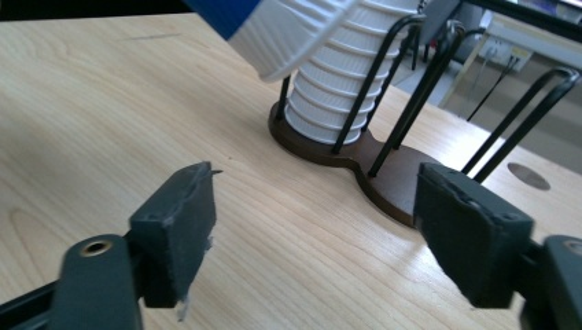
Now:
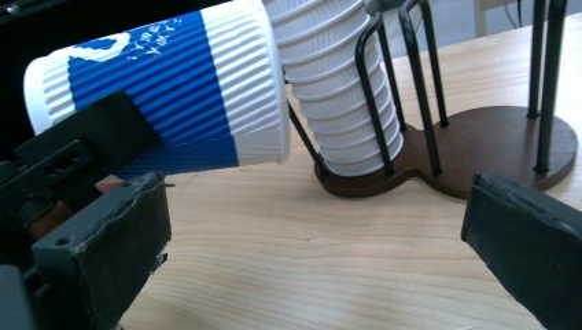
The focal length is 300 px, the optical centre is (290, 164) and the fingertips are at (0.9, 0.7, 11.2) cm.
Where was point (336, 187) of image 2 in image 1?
[283, 133]
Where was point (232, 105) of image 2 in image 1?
out of view
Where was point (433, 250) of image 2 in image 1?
[334, 227]
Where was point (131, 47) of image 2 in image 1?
out of view
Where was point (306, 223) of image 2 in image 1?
[237, 145]
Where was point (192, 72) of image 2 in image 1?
out of view
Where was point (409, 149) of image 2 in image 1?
[359, 146]
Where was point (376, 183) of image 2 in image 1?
[319, 152]
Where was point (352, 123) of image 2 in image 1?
[339, 86]
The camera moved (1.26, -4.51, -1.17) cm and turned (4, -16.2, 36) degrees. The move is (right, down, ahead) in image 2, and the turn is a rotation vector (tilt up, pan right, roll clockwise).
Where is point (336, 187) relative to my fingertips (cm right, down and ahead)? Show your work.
Match in image 1: (283, 133)
Lens distortion: small
Without the rotation = (283, 133) rotated by (-4, 16.2, -36) degrees = (353, 136)
Disparity in y = 136 − 187 = -51 px
Pixels from centre = 136 − 164 = -28 px
Depth = (focal length × move down − pixels from centre × move ahead) ÷ disparity = (300 × (-4.51) − (-28) × (-1.17)) ÷ (-51) = (-1353 − 32.76) ÷ (-51) = -1385.76 ÷ (-51) = 27.2 cm
Right of the camera = (x − centre x) × depth ÷ focal length = (336 − 290) × 27.2 ÷ 300 = 4.2 cm
Down from the camera = (y − centre y) × depth ÷ focal length = (187 − 164) × 27.2 ÷ 300 = 2.1 cm
From the fingertips = (right, down, depth) − fingertips = (4.2, 2.1, 27.2) − (0.9, 0.7, 11.2) = (3.3, 1.4, 16.0) cm
Between the fingers? no
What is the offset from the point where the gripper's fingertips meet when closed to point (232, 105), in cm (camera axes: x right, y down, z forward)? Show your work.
Match in image 1: out of view, so can't triangulate
Estimated depth ≈ 11.5 cm
Right of the camera = (x − centre x) × depth ÷ focal length = (232 − 290) × 11.5 ÷ 300 = -2.2 cm
Down from the camera = (y − centre y) × depth ÷ focal length = (105 − 164) × 11.5 ÷ 300 = -2.3 cm
From the fingertips = (right, down, depth) − fingertips = (-2.2, -2.3, 11.5) − (0.9, 0.7, 11.2) = (-3.1, -3.0, 0.3) cm
Between the fingers? no
